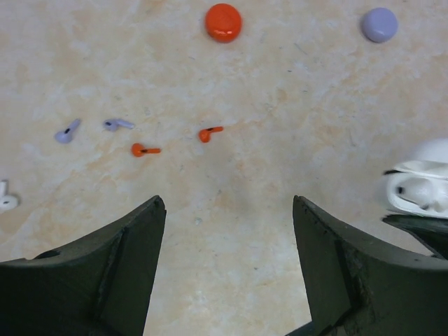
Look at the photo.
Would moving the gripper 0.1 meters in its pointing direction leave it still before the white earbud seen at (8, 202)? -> no
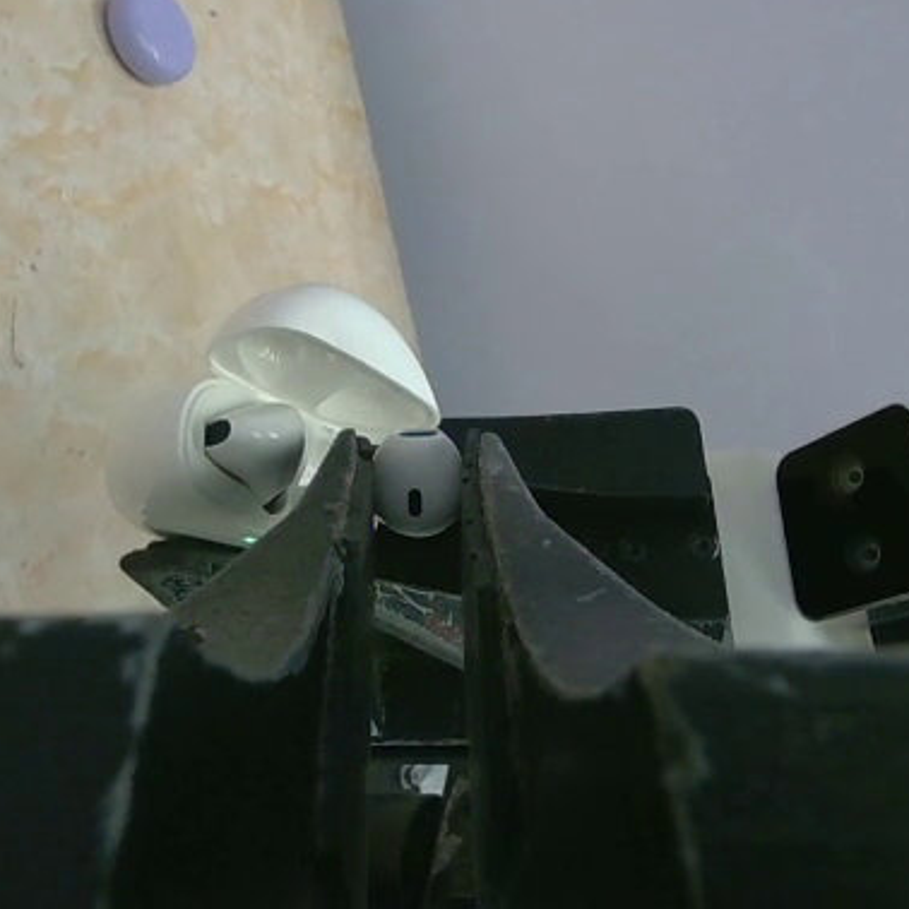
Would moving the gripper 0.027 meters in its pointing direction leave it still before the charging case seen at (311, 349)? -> no
